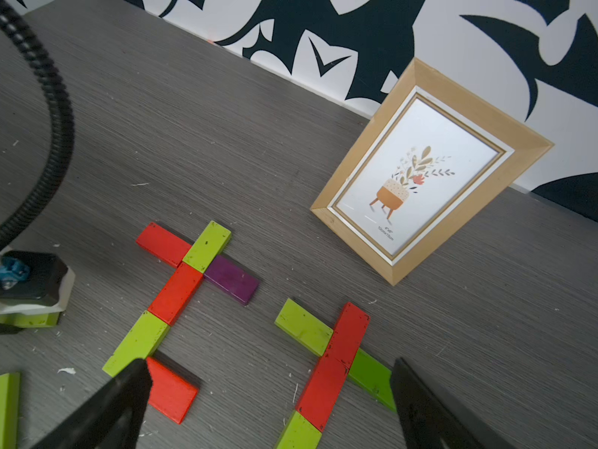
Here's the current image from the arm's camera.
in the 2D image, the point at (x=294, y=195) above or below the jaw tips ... Above
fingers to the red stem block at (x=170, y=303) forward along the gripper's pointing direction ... 14.3 centimeters
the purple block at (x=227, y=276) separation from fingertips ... 20.2 centimeters
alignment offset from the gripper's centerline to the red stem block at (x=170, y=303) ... Left: 11.4 centimeters, down: 10.1 centimeters
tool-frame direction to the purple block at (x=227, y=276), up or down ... Down
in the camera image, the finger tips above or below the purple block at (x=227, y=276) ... Below
